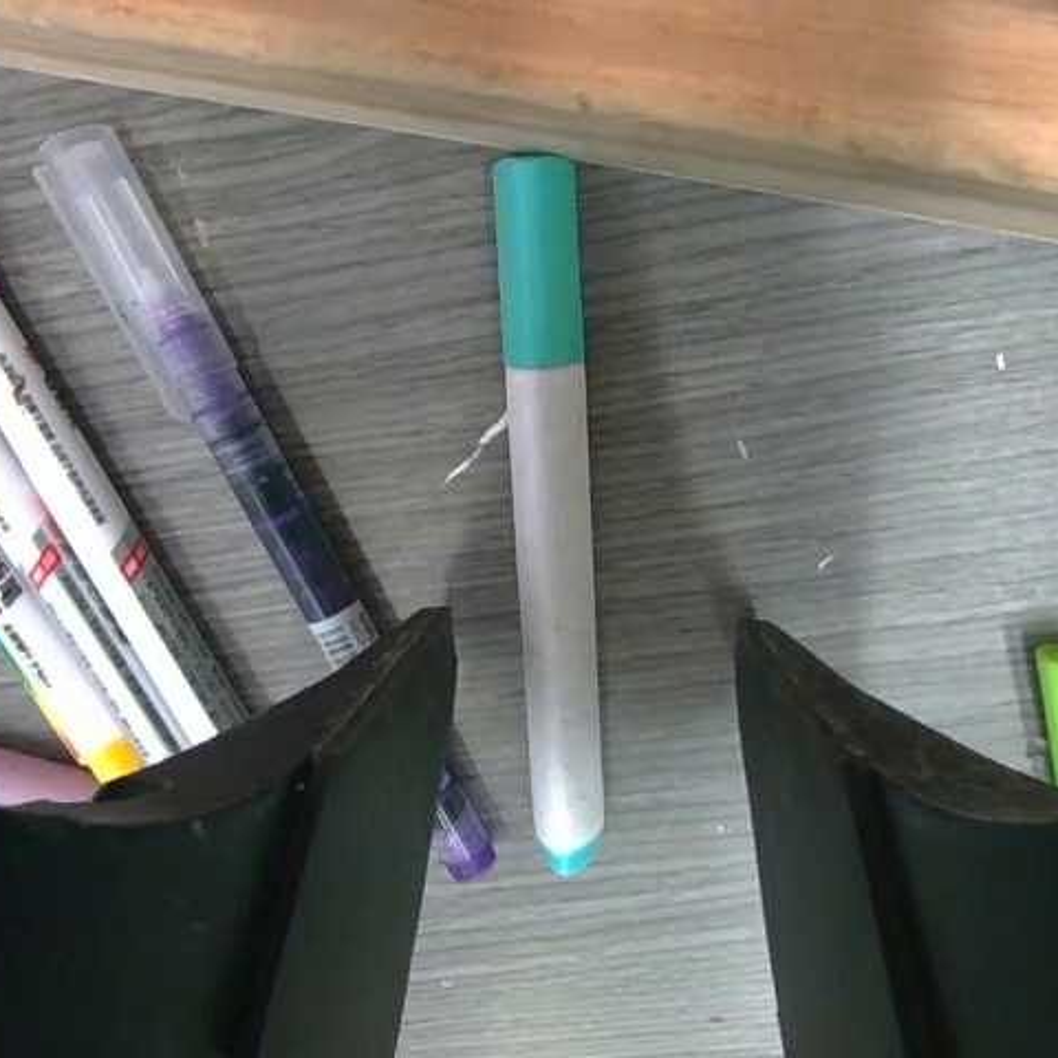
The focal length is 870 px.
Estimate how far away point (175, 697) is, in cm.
15.4
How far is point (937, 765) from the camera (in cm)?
8.2
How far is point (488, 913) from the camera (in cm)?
17.6
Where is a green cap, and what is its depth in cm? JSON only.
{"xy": [538, 219], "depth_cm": 12.6}
